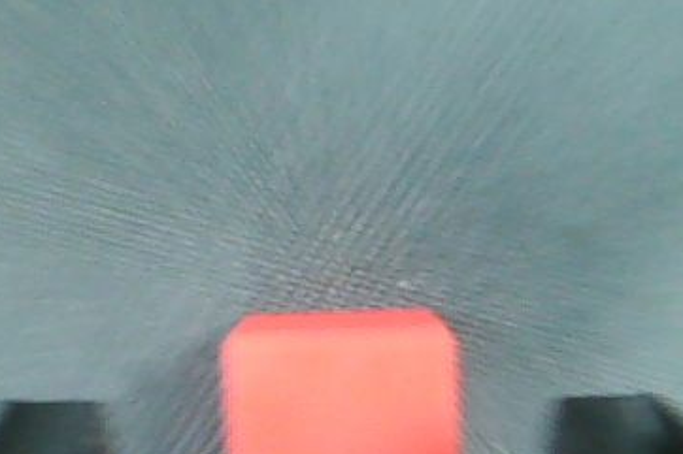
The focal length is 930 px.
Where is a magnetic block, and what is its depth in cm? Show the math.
Location: (340, 398)
Endpoints: (227, 449), (458, 438)
Apparent span = sqrt((458 - 227)**2 + (449 - 438)**2) = 231 px
Physical span ~ 3.4 cm
Distance = focal length * physical span / apparent span = 930 * 3.4 / 231 = 13.7 cm
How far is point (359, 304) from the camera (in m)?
0.165
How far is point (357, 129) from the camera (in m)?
0.165
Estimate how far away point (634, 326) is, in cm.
16.5
